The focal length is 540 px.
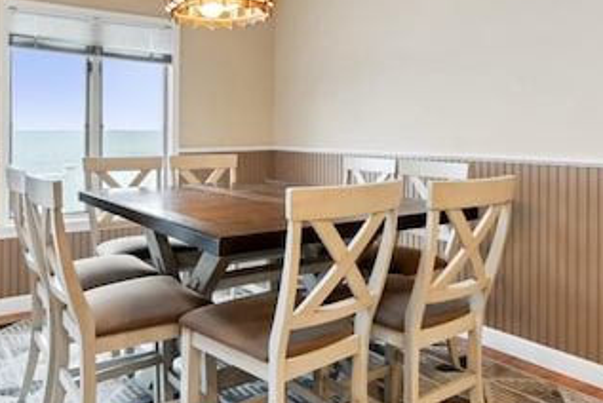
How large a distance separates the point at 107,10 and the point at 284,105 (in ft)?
5.23

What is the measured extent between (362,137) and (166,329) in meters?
2.26

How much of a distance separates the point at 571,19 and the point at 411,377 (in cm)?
187

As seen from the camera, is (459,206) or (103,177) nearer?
(459,206)

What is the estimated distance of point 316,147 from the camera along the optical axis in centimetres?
424

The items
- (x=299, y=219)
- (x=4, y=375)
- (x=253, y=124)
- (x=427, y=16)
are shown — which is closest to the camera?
(x=299, y=219)

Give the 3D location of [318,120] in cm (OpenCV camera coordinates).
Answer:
(13, -65, 421)

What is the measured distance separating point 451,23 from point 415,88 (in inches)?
17.8

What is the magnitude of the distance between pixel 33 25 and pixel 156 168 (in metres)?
1.31

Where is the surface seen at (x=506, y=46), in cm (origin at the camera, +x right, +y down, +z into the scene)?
(110, -84, 285)

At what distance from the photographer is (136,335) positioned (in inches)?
73.2

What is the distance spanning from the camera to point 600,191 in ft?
8.36

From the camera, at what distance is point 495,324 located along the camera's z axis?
3096mm

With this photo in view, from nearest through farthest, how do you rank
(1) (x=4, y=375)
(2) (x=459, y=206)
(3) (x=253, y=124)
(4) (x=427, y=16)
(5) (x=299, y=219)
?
1. (5) (x=299, y=219)
2. (2) (x=459, y=206)
3. (1) (x=4, y=375)
4. (4) (x=427, y=16)
5. (3) (x=253, y=124)

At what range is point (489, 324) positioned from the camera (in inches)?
123

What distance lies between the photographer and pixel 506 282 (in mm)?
3017

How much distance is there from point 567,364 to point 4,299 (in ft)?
10.7

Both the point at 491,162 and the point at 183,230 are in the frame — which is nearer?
the point at 183,230

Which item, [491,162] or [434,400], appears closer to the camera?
[434,400]

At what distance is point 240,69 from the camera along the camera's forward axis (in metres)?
4.45

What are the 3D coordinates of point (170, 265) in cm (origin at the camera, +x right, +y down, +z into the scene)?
(-59, 27, 249)

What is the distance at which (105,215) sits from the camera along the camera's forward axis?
318cm

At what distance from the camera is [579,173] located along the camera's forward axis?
2615 millimetres
